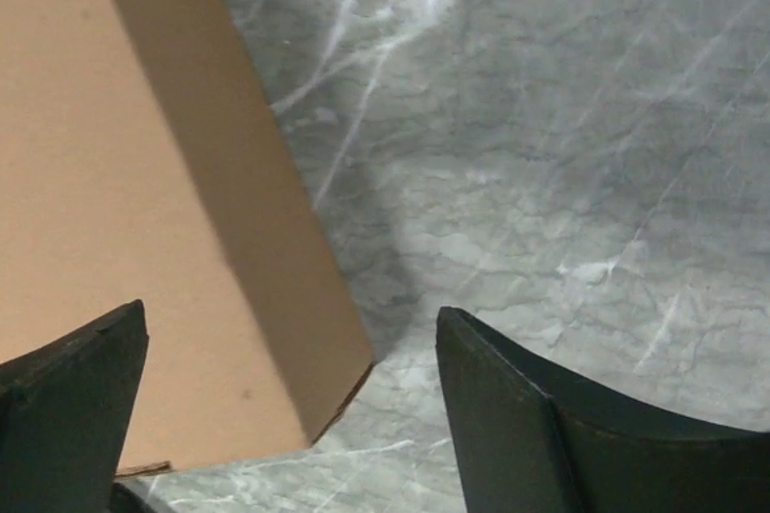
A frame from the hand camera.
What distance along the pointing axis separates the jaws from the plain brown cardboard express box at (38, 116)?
I'd say 7.2 centimetres.
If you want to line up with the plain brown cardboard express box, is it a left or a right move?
That's left.
